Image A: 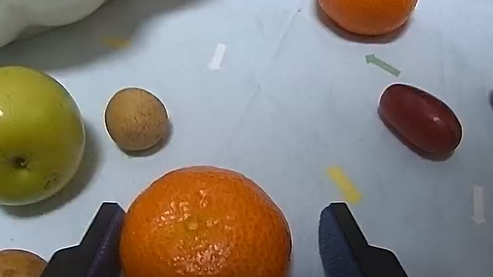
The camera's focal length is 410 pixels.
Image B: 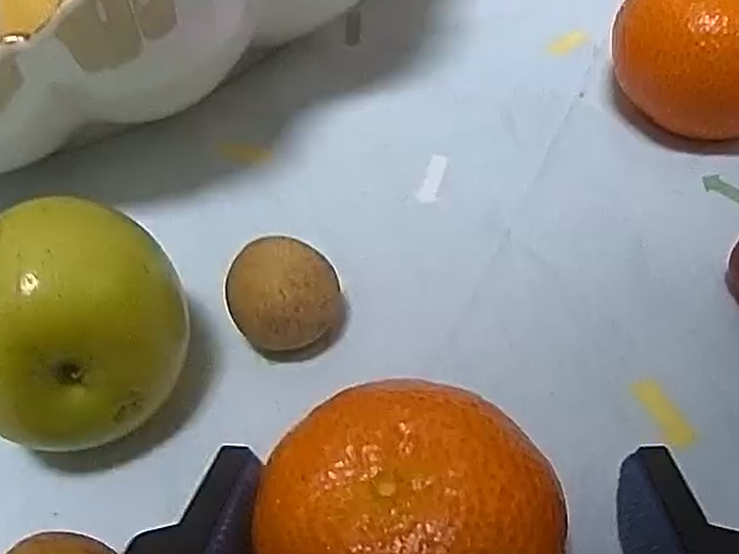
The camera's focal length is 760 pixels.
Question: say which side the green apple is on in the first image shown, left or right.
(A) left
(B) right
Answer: A

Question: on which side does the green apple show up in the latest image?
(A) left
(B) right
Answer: A

